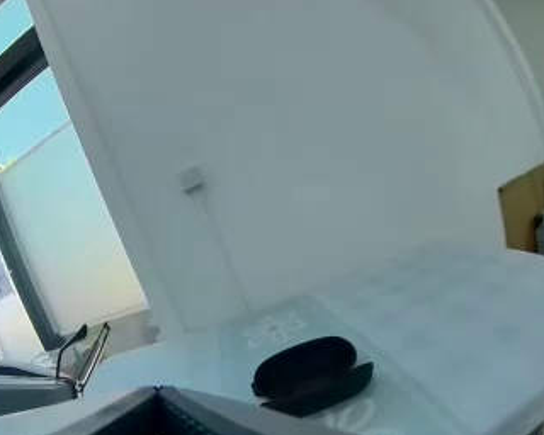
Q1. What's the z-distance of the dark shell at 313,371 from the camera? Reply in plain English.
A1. The camera is separated from the dark shell at 313,371 by 38.6 centimetres.

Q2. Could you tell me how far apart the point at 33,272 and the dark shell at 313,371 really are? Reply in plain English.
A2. From the point at 33,272 to the dark shell at 313,371 it is 170.4 centimetres.

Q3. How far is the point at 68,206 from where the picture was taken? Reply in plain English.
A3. The photo places the point at 68,206 at a depth of 115.3 centimetres.

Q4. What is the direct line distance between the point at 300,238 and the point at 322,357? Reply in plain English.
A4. Taking depth into account, the point at 300,238 and the point at 322,357 are 63.3 centimetres apart.

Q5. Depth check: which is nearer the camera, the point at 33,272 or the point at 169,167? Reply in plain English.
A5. Between the point at 33,272 and the point at 169,167, the one that comes first in depth is the point at 169,167.

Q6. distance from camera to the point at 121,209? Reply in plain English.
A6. The camera's distance to the point at 121,209 comes out to 91.3 centimetres.

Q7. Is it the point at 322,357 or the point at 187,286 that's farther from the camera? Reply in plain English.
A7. In terms of distance to the camera, between the point at 322,357 and the point at 187,286 the larger belongs to the point at 187,286.

